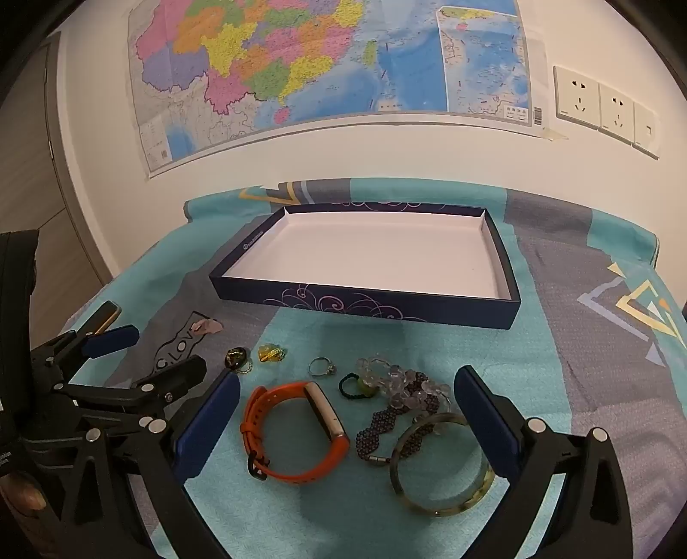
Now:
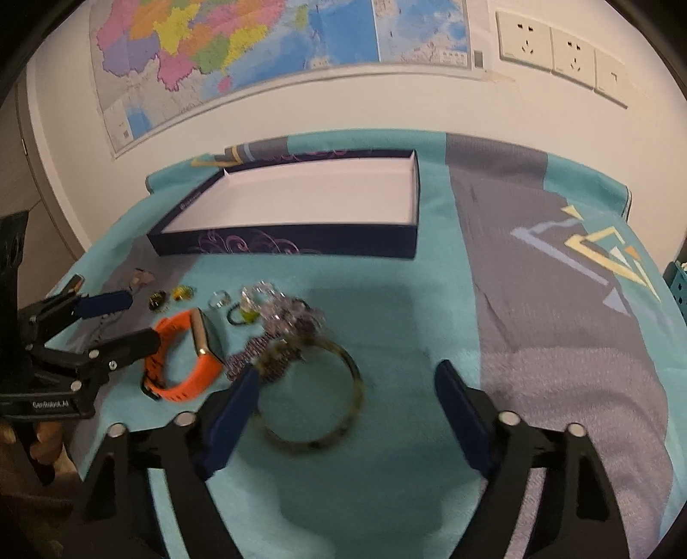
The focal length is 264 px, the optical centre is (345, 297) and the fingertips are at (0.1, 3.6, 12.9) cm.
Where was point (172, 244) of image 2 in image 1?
[242, 291]
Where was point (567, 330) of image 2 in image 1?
[624, 387]
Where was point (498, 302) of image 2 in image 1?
[577, 368]
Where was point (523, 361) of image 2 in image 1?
[599, 417]
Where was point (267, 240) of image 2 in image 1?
[371, 304]
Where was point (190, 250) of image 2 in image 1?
[266, 300]
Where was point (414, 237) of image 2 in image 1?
[514, 312]
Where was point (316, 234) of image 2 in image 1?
[423, 304]
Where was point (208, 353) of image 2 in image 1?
[343, 435]
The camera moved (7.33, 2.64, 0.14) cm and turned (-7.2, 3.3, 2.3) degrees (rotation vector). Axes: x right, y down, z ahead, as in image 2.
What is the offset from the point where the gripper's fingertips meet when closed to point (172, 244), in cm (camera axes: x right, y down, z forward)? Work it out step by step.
Match in image 1: (242, 291)
Lens distortion: too large to triangulate
Depth by eye ≈ 24.2 cm
Right of the camera ≈ -19.1 cm
Down from the camera ≈ -5.9 cm
Offset = (right, down, depth) − fingertips = (-19.1, -5.9, 24.2) − (0.1, 3.6, 12.9) = (-19.2, -9.5, 11.3) cm
Is that point where the fingertips would close? no
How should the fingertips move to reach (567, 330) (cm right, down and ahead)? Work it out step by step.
Match in image 1: (624, 387)
Lens distortion: too large to triangulate
Depth by eye ≈ 13.0 cm
Right of the camera ≈ 15.0 cm
Down from the camera ≈ 2.2 cm
Offset = (right, down, depth) − fingertips = (15.0, 2.2, 13.0) − (0.1, 3.6, 12.9) = (14.9, -1.4, 0.1) cm
Is that point where the fingertips would close? no
